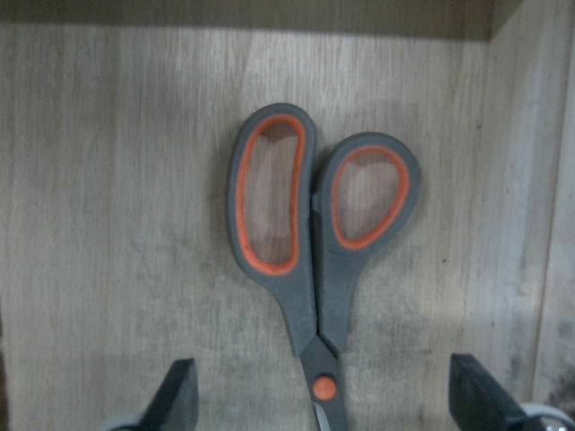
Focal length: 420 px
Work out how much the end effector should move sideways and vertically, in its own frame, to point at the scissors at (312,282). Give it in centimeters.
0.3 centimeters to the left, 3.0 centimeters up.
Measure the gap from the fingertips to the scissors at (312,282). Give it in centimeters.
3.3 centimeters.
